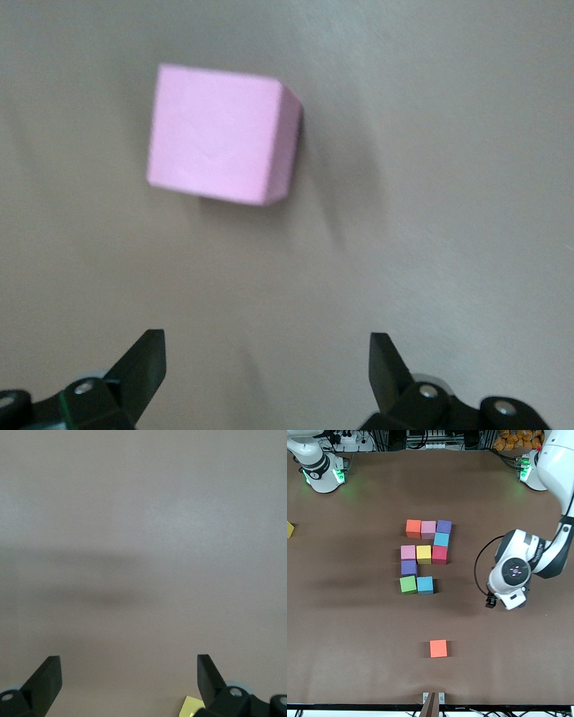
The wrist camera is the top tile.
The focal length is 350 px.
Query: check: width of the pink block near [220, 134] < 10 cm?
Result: yes
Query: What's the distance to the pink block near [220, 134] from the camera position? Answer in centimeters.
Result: approximately 17.2 cm
